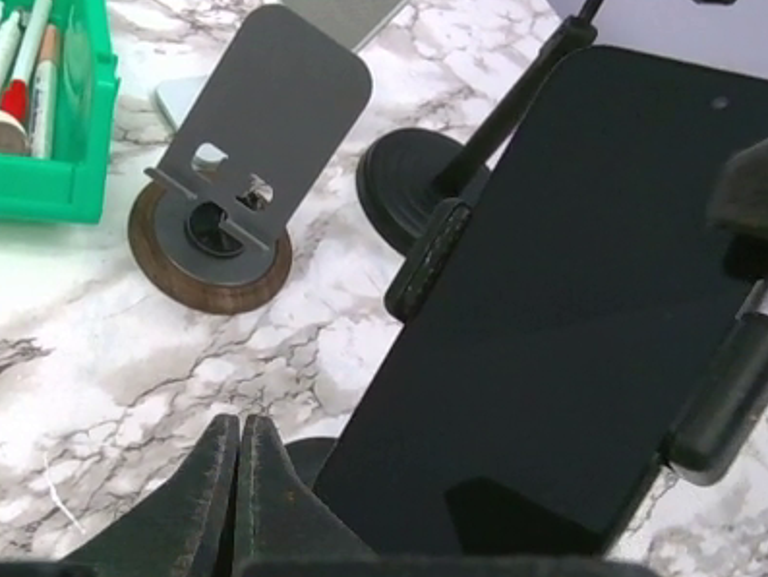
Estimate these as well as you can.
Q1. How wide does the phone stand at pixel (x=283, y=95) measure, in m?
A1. 0.067 metres.

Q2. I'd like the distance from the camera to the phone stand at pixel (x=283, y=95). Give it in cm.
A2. 34.7 centimetres.

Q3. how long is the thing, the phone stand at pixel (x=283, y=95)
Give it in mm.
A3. 151 millimetres.

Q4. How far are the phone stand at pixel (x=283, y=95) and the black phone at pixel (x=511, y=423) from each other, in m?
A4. 0.219 metres.

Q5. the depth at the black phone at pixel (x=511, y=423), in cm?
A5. 18.0 centimetres.

